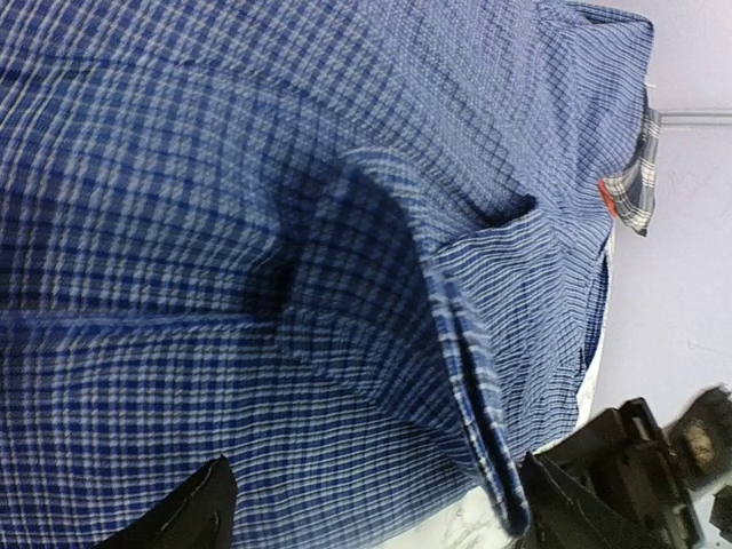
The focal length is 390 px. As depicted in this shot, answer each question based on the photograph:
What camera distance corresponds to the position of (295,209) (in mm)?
130

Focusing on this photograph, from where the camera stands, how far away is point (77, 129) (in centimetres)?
7.6

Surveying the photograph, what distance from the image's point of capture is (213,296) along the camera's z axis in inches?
4.65

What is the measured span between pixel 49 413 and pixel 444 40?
25.3cm

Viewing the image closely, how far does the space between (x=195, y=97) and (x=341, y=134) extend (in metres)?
0.06

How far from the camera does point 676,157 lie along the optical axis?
0.58 metres

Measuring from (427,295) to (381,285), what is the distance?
17 mm

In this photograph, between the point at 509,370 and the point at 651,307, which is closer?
the point at 509,370

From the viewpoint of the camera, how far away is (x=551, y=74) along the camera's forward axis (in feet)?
0.97

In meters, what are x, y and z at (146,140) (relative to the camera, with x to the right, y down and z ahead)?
(-0.063, -0.040, 0.090)

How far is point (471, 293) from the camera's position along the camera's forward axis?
7.92 inches

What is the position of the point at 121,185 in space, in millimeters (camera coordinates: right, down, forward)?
(-66, -25, 84)

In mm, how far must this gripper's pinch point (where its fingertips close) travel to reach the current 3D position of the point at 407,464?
108

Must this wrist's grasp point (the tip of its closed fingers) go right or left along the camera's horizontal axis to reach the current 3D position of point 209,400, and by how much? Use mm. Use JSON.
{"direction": "left", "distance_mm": 54}

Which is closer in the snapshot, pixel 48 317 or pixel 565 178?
pixel 48 317

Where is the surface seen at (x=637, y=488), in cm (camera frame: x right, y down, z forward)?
(13.5, 10.5, 14.5)

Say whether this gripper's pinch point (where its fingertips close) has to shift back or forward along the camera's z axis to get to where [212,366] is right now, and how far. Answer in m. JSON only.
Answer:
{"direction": "forward", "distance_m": 0.021}

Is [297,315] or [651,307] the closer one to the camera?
[297,315]

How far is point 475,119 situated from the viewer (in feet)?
0.70

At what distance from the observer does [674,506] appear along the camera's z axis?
133 mm

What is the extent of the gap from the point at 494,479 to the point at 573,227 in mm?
286

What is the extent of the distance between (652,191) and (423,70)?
0.56 meters

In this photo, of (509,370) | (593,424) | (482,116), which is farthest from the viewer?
(509,370)

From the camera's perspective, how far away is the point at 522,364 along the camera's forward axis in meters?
0.26

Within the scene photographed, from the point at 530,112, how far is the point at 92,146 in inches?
11.44

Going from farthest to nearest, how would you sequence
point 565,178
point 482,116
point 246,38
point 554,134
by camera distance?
1. point 565,178
2. point 554,134
3. point 482,116
4. point 246,38

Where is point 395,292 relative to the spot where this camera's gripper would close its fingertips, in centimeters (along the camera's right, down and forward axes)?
(0.5, -5.0, 2.0)
